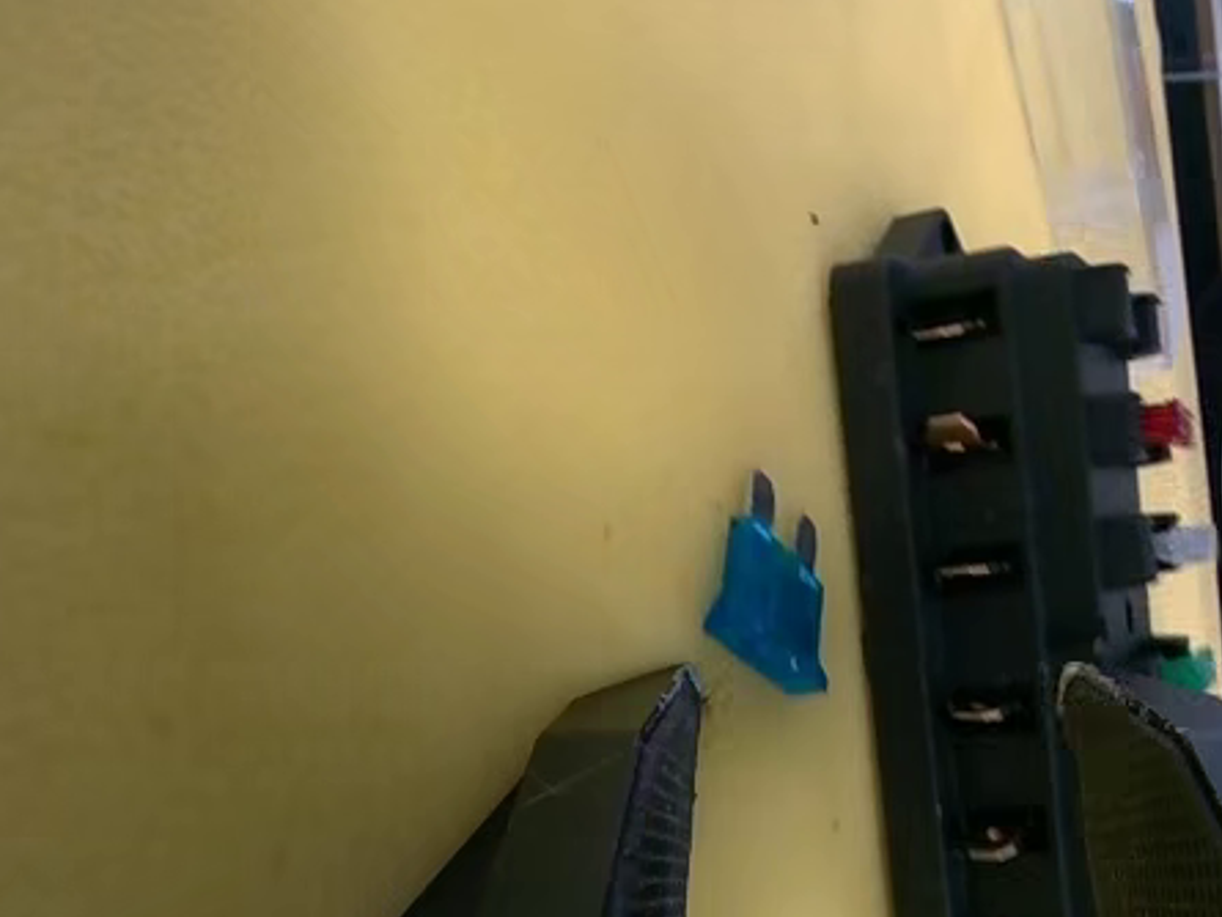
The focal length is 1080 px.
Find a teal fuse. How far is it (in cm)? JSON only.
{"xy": [764, 602], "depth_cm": 11.4}
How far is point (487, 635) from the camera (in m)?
0.082
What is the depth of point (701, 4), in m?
0.115
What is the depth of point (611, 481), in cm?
9.7
